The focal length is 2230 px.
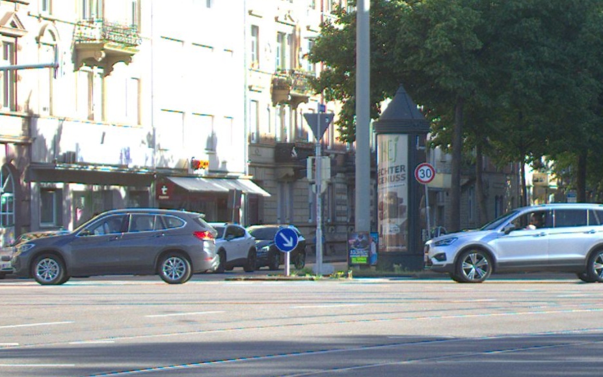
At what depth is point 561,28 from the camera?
69072mm

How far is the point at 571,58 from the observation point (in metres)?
68.8

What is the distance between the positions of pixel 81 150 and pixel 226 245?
3242cm

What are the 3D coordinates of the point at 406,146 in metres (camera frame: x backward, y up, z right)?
(-65.17, 1.22, 3.08)

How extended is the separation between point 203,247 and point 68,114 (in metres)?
31.5

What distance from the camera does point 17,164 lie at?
244 feet

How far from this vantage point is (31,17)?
75435 mm

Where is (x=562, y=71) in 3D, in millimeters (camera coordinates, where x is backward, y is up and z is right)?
(-68118, 3550, 7984)

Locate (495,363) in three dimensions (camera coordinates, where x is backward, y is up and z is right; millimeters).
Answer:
(-19810, -1545, 1735)

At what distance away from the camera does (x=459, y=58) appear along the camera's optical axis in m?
67.5

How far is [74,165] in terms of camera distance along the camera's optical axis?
3019 inches

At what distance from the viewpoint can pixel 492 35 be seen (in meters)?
66.9

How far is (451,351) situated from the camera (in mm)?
21460

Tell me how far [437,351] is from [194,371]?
3.30 metres

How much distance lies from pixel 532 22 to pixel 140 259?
83.0ft

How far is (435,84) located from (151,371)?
172 ft

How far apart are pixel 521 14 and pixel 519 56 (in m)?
1.58

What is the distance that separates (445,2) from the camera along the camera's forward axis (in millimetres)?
66684

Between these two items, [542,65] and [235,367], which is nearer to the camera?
[235,367]
